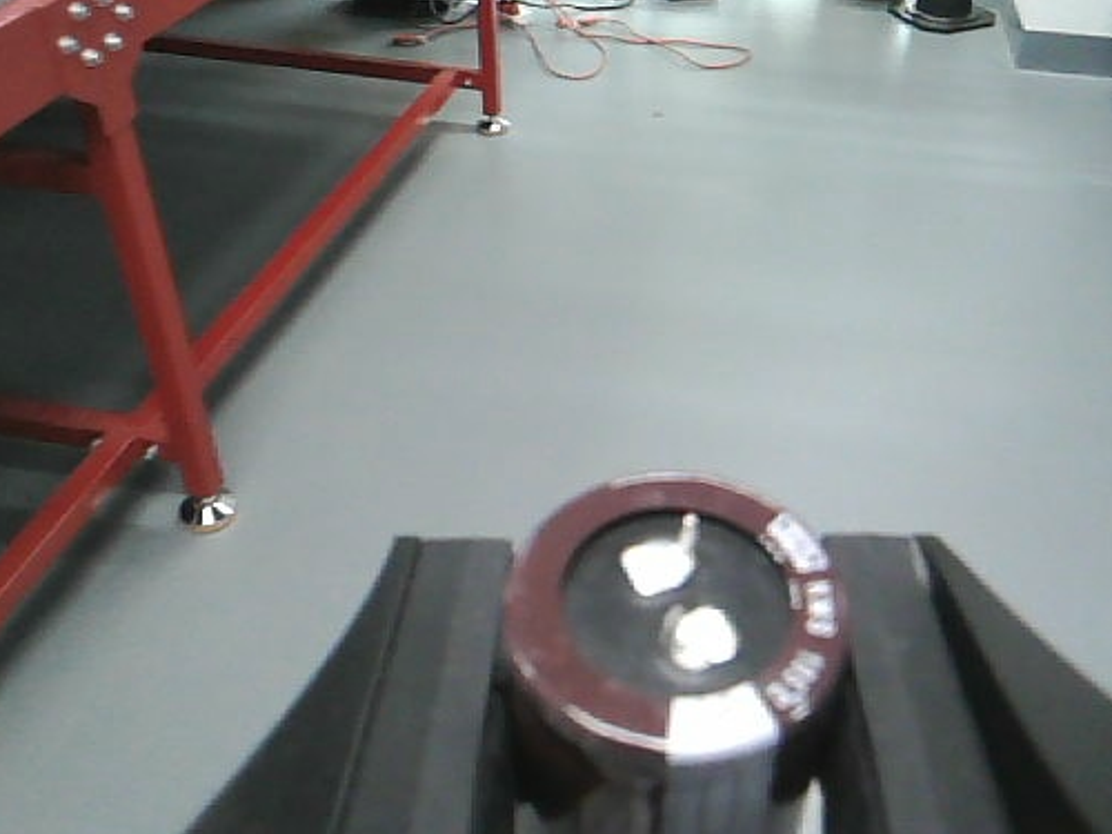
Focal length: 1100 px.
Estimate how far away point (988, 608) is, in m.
0.109
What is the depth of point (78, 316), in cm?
201.8
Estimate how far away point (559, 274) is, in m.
2.170
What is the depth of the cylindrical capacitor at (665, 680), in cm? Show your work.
Actual size ≈ 2.8 cm
Edges: (514, 680), (837, 680)
Apparent size = 837 - 514 = 323 px
Distance = focal length * actual size / apparent size = 1100 * 2.8 / 323 = 9.5 cm
